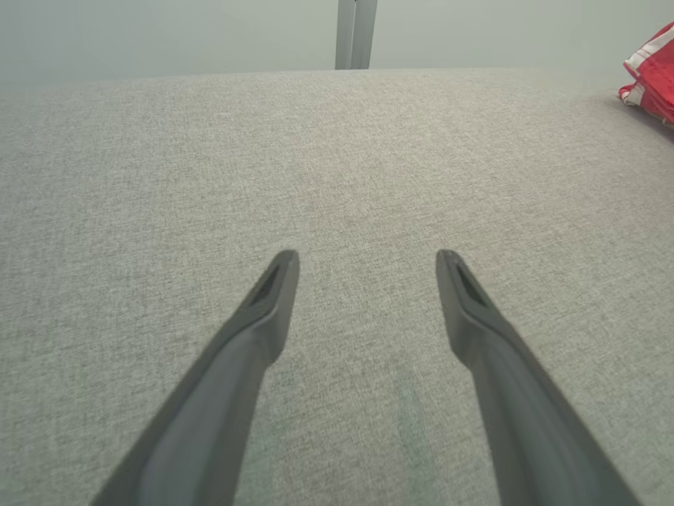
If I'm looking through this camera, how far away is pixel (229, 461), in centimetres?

6.5

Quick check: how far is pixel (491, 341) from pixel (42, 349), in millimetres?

161

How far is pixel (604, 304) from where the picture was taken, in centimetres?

16.9

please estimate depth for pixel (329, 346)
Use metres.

0.144

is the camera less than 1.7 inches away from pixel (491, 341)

Nope

